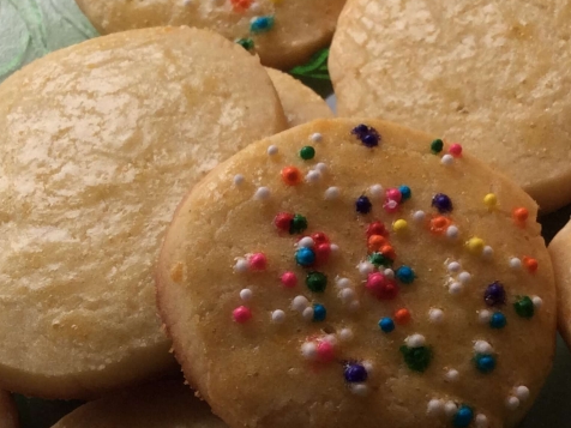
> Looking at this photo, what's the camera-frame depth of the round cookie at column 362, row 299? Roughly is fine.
184 millimeters
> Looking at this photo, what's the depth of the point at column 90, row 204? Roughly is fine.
195 millimeters
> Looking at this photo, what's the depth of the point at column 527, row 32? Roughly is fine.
208 millimeters
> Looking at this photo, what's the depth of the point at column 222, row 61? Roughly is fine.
208 millimeters
